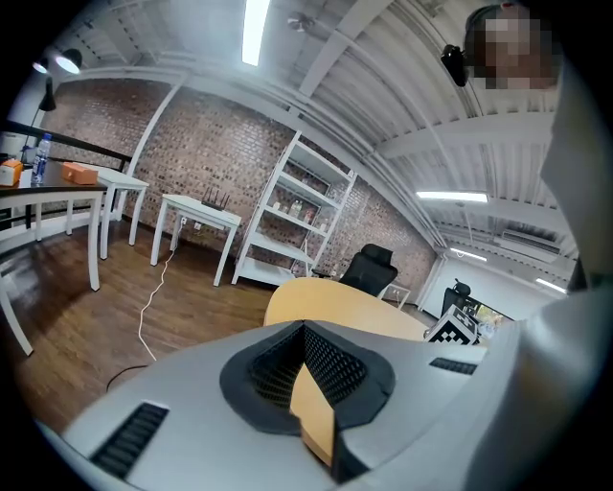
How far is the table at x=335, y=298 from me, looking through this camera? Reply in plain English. 2.0 feet, roughly.
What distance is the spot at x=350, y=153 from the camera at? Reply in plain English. Depth: 7.3 feet.
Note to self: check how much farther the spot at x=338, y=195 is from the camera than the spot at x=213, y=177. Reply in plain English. Roughly 2.3 feet.
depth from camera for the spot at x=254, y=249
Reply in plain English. 6.9 feet, roughly.
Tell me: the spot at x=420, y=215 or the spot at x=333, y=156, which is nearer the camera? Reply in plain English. The spot at x=333, y=156 is in front.
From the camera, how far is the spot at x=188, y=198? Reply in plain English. About 4.4 feet.
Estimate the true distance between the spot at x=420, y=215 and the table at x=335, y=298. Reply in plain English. approx 11.8 feet
